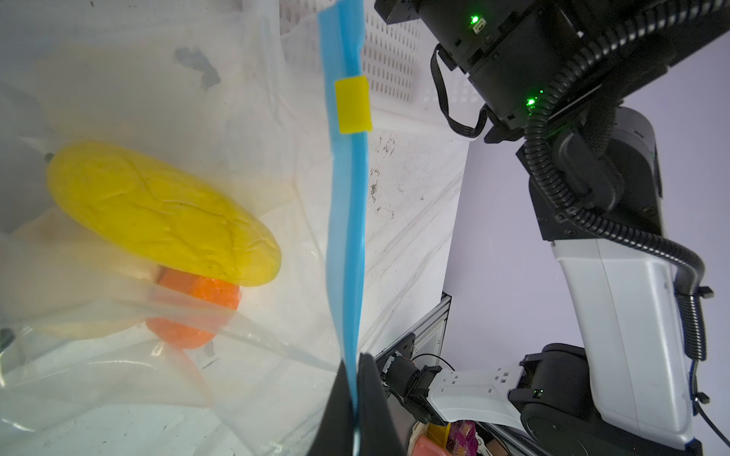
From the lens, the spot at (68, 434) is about 0.20 metres away.
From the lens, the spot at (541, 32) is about 0.14 metres away.
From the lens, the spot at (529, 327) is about 0.65 metres away.
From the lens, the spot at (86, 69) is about 0.16 metres away.
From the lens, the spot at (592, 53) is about 0.13 metres away.
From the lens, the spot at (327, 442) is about 0.06 metres away.
